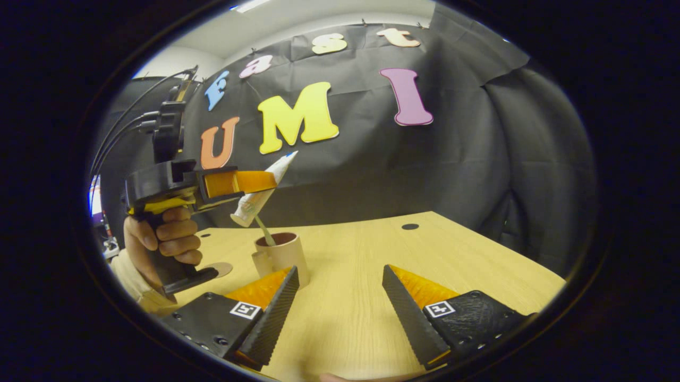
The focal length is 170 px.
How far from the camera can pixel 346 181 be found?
622 millimetres

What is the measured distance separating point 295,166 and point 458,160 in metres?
0.648

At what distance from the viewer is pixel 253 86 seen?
2.100 feet

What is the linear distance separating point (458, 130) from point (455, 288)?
2.127 feet

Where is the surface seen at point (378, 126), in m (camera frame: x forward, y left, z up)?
(0.558, -0.131, 0.284)

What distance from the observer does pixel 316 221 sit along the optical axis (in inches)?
26.81

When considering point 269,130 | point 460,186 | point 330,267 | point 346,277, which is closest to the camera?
point 346,277

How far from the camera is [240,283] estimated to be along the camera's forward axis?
256 millimetres

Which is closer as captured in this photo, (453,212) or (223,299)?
(223,299)

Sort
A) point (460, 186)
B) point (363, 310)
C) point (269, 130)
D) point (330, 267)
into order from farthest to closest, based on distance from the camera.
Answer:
point (269, 130) → point (460, 186) → point (330, 267) → point (363, 310)

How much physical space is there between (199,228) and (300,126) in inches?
35.91

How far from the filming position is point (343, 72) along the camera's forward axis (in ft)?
1.851

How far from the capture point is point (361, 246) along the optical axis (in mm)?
415

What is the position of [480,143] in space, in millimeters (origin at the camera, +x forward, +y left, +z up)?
(503, -585, 251)

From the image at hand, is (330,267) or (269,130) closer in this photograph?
(330,267)

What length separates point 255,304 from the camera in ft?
0.243

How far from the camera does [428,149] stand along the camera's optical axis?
22.01 inches

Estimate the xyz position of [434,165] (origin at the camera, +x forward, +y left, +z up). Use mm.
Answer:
(574, -353, 130)

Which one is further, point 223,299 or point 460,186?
point 460,186

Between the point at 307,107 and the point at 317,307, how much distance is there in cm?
73.1

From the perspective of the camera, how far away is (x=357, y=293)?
0.228 m

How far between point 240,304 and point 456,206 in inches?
28.98

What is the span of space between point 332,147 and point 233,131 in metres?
0.556
